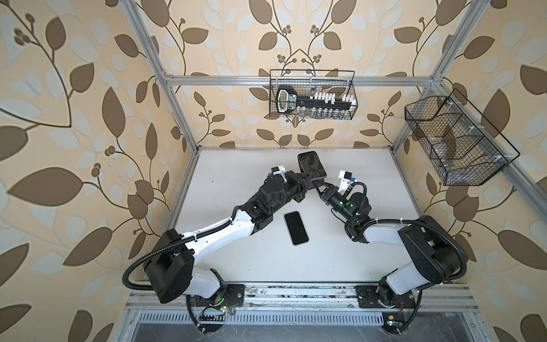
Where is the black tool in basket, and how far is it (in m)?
(287, 101), 0.853 m
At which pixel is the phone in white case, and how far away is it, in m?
(297, 229), 0.901 m
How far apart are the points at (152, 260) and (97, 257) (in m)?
0.331
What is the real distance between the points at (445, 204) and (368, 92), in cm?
59.2
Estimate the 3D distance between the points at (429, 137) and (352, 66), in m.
0.429
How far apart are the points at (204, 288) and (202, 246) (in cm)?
22.0
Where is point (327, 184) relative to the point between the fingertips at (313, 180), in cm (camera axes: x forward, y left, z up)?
-3.9, -4.7, -1.5
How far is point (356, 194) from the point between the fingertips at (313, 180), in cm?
19.1
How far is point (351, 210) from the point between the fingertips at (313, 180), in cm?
20.0
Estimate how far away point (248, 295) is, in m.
0.763
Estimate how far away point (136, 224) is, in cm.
80.1
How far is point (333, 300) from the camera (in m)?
0.743
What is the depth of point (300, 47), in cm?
84.7
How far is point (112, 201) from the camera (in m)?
0.682
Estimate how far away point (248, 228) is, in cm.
55.5
